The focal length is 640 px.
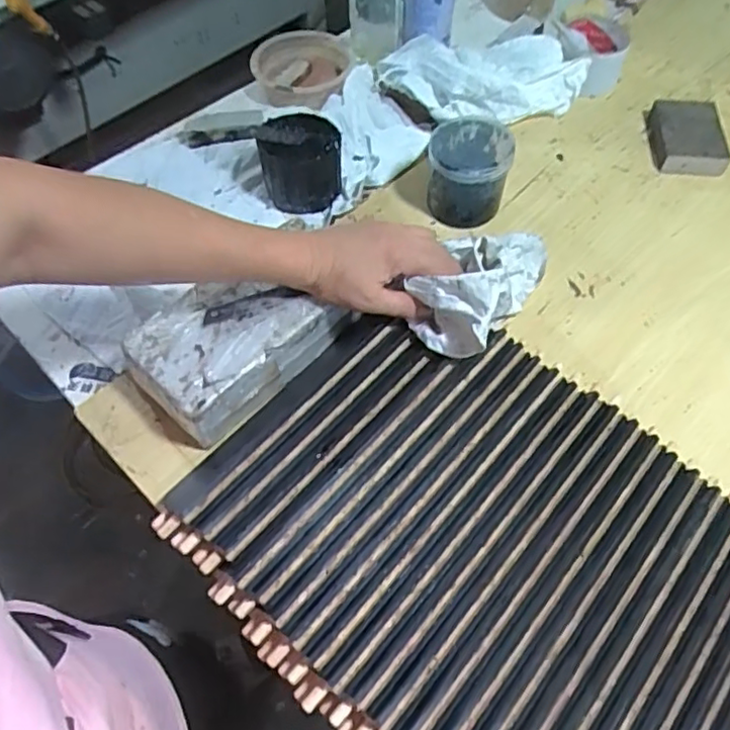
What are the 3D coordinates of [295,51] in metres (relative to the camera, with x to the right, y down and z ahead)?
(-0.089, -0.402, 0.820)

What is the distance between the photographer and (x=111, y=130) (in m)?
1.387

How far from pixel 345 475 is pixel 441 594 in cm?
10.7

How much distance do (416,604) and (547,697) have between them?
0.313 ft

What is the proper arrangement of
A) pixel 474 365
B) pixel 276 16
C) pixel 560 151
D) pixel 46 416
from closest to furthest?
1. pixel 474 365
2. pixel 560 151
3. pixel 46 416
4. pixel 276 16

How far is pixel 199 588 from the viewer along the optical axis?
1309 millimetres

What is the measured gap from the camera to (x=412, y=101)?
2.614ft

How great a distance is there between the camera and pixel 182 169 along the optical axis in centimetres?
76.1

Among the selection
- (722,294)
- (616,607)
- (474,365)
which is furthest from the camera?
(722,294)

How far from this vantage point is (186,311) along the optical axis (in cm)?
52.7

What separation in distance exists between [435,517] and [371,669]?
10.9 centimetres

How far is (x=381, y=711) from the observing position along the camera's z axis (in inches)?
15.18

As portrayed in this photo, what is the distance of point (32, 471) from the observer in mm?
1431

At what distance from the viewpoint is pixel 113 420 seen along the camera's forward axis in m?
0.547

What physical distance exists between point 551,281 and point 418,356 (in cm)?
18.9

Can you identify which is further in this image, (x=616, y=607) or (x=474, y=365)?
(x=474, y=365)

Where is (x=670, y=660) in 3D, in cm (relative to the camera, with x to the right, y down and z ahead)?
(19.2, 18.6, 40.2)

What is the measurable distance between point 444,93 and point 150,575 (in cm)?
110.1

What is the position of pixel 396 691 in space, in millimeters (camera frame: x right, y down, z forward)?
(20, 200, 393)

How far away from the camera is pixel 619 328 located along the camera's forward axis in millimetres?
603

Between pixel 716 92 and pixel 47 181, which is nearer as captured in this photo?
pixel 47 181

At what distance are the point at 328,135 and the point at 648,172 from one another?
14.31 inches

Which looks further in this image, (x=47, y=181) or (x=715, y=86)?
(x=715, y=86)
